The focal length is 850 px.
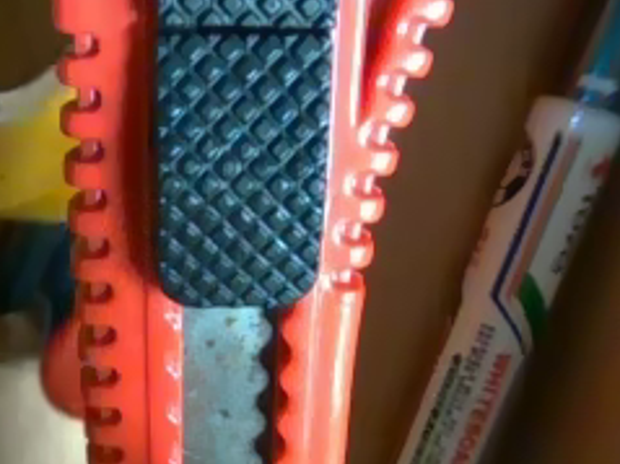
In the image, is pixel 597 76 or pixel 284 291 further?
pixel 597 76

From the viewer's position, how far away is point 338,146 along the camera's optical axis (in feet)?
0.22

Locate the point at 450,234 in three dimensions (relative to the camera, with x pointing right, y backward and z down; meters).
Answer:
(0.024, -0.155, 0.001)

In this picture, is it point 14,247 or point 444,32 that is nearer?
point 14,247

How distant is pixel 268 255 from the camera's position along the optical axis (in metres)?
0.07

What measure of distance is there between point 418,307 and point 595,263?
0.03 meters

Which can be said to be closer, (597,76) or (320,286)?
(320,286)

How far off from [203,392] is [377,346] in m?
0.09

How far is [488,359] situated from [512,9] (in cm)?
5.9

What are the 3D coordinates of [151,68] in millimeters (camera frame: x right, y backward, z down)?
(-12, -63, -12)

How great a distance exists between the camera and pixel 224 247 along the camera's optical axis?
0.212ft

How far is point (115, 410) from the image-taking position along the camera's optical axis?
2.84 inches

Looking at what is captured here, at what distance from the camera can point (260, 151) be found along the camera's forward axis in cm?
6.3

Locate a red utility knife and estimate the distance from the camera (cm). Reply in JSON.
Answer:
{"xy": [211, 377], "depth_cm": 7.2}

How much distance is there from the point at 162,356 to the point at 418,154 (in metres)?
0.09

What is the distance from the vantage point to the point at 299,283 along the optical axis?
2.61 inches

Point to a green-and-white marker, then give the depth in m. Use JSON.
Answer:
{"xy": [512, 325], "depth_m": 0.152}

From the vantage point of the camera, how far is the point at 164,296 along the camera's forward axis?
68 millimetres

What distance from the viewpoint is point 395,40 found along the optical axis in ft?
0.22
